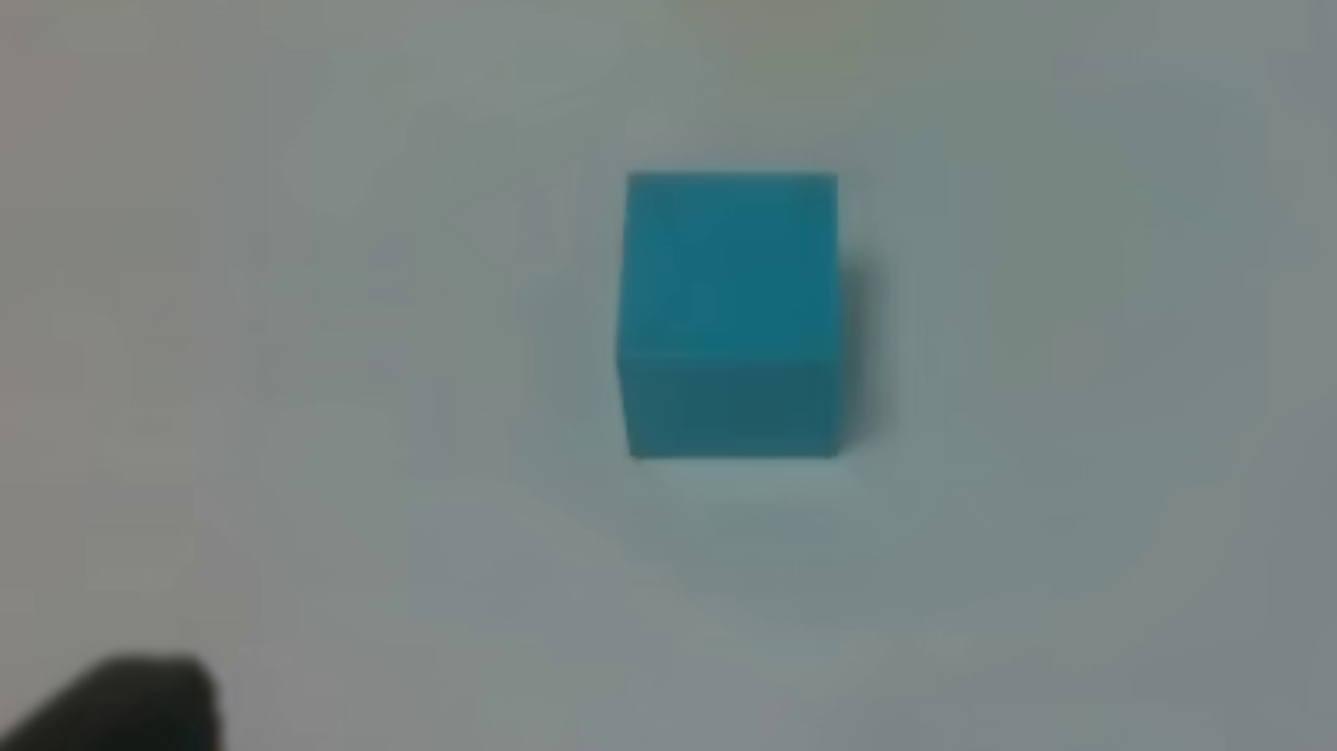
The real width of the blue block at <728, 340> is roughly 0.041 meters.
